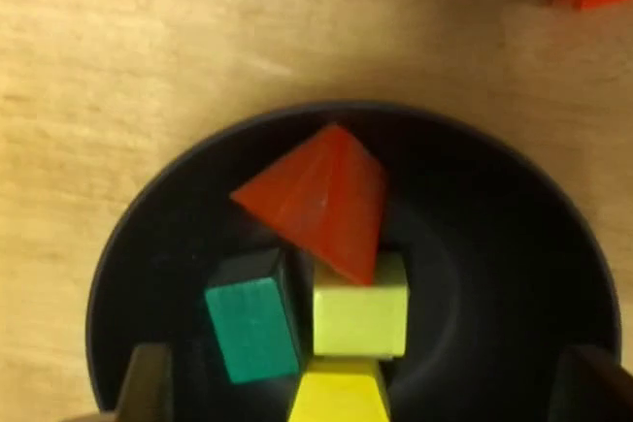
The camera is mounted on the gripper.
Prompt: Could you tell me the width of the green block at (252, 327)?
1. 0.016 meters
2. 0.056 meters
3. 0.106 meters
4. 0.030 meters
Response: 4

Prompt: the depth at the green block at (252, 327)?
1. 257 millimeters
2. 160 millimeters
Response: 1

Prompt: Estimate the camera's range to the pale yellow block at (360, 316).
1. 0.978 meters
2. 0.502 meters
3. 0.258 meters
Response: 3

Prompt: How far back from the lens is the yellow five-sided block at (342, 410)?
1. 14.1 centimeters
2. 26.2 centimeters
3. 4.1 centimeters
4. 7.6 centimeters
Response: 2

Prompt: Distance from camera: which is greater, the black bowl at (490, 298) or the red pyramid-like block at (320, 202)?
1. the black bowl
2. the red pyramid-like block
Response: 1

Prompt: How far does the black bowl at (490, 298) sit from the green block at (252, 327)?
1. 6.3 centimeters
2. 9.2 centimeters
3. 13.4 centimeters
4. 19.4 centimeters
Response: 2

